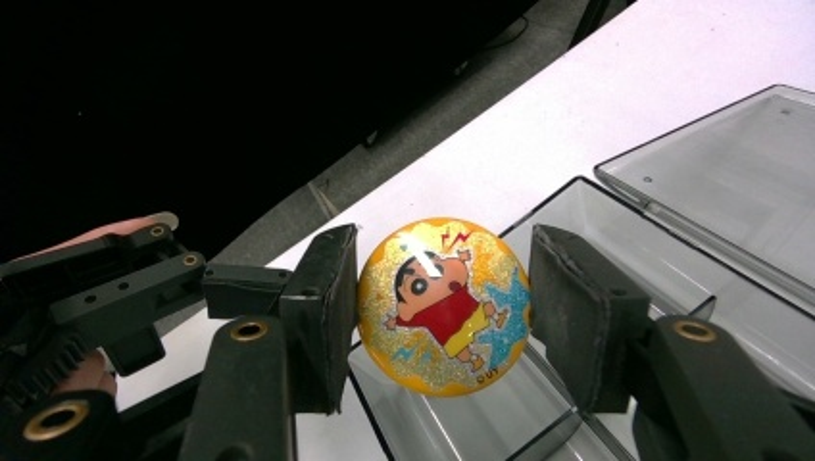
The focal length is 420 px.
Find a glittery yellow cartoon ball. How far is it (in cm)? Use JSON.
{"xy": [443, 296], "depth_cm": 9.0}
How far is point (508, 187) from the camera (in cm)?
24.2
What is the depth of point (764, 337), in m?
0.131
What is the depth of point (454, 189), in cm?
25.8
